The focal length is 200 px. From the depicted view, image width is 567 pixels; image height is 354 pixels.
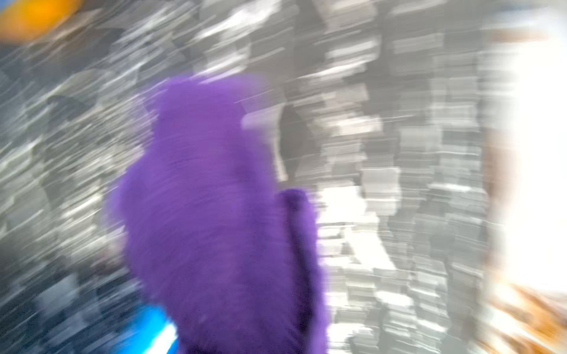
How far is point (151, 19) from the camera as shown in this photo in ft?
0.53

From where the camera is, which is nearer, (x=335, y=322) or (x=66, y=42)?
(x=66, y=42)

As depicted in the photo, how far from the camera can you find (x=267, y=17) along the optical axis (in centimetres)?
18.8

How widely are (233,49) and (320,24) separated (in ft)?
0.31

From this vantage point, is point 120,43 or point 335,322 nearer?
point 120,43

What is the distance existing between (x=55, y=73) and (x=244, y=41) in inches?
5.75

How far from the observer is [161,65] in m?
0.17

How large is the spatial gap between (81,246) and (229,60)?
189 mm

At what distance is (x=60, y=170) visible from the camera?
15.1cm

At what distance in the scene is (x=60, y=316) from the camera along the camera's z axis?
156 mm

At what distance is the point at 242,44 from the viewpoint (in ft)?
0.60

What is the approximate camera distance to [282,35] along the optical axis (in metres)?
0.19

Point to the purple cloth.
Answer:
(215, 214)

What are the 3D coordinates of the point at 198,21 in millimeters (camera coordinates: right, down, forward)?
(-67, -127, 172)

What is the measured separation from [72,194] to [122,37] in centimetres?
12.2

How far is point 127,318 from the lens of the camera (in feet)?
0.55

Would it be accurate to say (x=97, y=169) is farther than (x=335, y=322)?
No

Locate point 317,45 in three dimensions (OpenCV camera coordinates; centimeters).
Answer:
(4.2, -12.8, 20.3)
